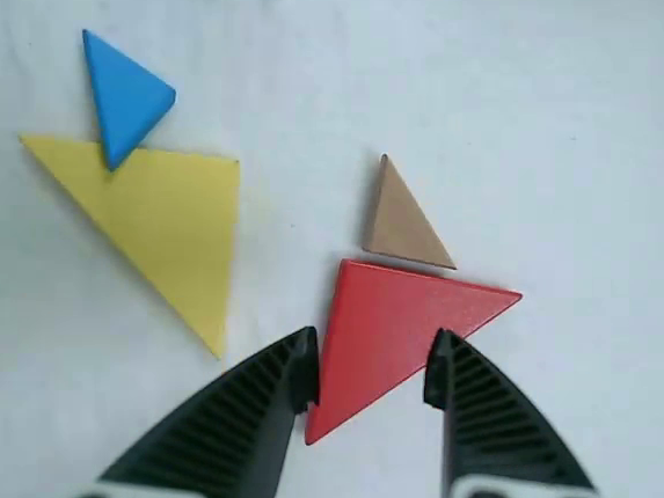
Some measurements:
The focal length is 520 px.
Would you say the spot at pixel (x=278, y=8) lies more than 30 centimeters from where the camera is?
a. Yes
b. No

b

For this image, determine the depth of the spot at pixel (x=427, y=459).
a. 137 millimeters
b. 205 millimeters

b

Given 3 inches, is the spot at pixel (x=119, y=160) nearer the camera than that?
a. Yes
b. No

b

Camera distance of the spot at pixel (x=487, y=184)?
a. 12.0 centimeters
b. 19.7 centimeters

b

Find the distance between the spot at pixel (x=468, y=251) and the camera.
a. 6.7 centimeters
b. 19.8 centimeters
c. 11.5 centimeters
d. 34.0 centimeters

b

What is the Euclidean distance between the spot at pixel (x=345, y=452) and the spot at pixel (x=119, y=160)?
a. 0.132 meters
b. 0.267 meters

a

